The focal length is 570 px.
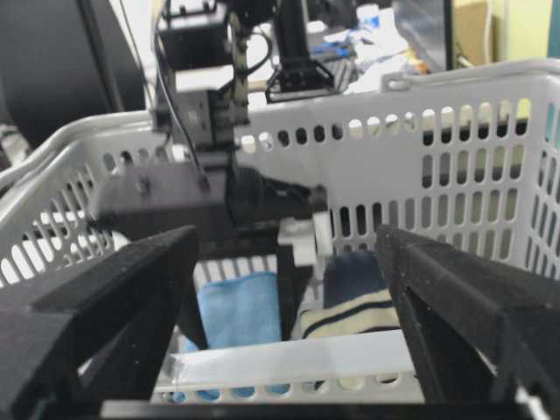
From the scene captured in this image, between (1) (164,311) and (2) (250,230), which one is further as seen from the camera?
(2) (250,230)

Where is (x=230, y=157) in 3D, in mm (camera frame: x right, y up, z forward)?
(-25, 33, 312)

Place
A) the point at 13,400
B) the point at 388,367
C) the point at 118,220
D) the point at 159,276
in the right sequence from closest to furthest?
the point at 13,400 < the point at 159,276 < the point at 388,367 < the point at 118,220

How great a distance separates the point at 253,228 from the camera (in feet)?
1.036

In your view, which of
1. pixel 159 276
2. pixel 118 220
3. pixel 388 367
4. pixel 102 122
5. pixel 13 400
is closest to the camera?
pixel 13 400

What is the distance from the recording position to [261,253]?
332 millimetres

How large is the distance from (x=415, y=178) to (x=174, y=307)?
1.143 feet

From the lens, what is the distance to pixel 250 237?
1.053 feet

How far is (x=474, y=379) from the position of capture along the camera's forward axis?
0.117 m

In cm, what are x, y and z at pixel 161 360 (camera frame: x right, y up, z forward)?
(-2.6, -3.2, 12.9)

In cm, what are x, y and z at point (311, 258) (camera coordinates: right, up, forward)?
(2.0, -2.3, 31.9)

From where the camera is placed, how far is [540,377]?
7.6cm

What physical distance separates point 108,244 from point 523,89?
1.146 ft

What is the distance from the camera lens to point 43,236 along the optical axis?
39.2 centimetres

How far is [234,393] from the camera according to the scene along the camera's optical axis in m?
0.244

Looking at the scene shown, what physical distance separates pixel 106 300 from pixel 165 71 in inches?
9.46

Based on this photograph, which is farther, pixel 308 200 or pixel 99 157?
pixel 99 157

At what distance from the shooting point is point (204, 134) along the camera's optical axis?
1.028 feet

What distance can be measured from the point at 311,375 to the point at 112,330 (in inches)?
5.25

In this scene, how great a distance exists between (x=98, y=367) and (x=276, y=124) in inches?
13.37

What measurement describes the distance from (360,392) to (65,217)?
0.899 ft

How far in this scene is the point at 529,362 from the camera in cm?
7.8
